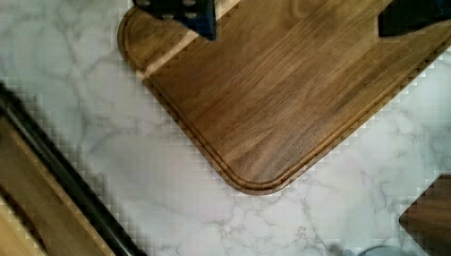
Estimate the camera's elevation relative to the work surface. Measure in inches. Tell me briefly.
The camera is at 16.9 inches.

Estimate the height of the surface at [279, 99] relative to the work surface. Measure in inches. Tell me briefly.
Its height is 0.6 inches.

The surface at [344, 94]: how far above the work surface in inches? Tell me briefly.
Its height is 0.6 inches.

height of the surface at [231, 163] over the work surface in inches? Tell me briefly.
Its height is 0.6 inches.

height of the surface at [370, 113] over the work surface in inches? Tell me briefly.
It's 0.6 inches up.

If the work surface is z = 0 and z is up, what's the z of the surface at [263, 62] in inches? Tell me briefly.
Its height is 0.6 inches.

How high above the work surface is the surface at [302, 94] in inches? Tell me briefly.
Its height is 0.6 inches.

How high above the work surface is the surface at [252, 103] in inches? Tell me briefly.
Its height is 0.6 inches.

